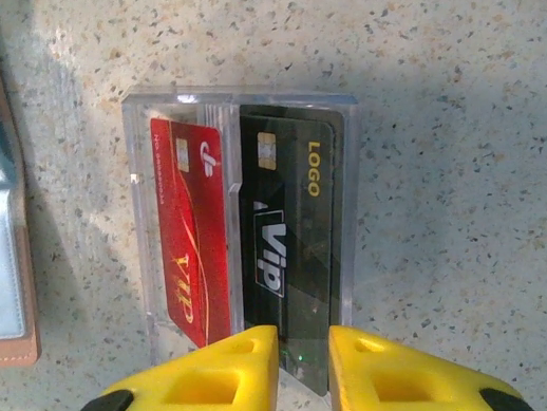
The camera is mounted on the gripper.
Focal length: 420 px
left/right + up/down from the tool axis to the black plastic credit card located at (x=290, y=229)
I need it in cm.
Left 0.3 cm, then up 0.6 cm.

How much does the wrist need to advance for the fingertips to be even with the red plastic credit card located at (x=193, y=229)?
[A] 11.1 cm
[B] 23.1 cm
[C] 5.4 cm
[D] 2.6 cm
C

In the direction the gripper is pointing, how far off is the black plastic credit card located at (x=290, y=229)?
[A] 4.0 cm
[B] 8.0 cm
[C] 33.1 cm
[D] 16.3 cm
A

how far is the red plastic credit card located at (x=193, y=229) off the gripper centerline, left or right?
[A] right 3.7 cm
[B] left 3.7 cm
B

